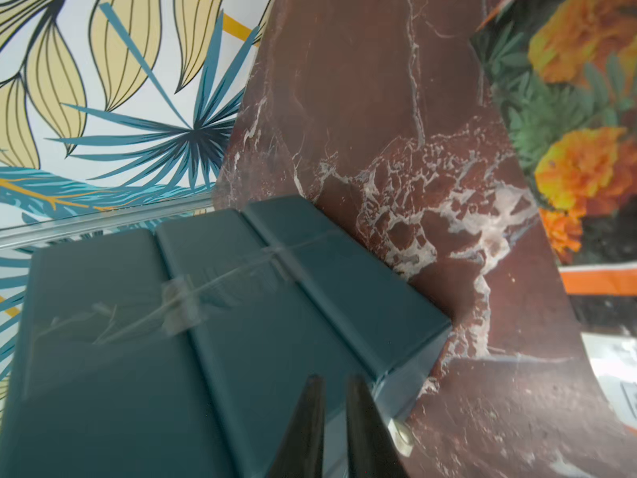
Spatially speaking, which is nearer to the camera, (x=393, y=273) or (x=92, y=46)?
(x=393, y=273)

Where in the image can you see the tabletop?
(371,103)

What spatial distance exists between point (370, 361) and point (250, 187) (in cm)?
37.6

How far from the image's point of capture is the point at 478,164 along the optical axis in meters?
0.147

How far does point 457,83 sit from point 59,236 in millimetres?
824

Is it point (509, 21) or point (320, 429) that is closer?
point (320, 429)

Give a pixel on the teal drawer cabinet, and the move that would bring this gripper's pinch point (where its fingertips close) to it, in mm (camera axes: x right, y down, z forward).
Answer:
[205, 331], offset (-71, 0, 63)

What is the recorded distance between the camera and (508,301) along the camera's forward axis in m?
0.152

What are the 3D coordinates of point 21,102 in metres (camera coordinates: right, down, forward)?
(-0.353, -0.152, 0.338)

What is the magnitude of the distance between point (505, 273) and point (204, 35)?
391mm

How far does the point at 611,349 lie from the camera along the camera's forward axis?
4.07 inches

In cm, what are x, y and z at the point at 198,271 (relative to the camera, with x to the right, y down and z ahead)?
(-8.5, 2.1, 19.7)

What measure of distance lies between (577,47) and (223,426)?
202mm

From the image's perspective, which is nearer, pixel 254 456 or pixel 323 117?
pixel 254 456

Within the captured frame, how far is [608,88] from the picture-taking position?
0.286 feet

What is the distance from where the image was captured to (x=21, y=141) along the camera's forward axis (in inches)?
15.48

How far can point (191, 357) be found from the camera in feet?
0.489

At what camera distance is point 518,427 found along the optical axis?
0.166 metres

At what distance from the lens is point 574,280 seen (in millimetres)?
109
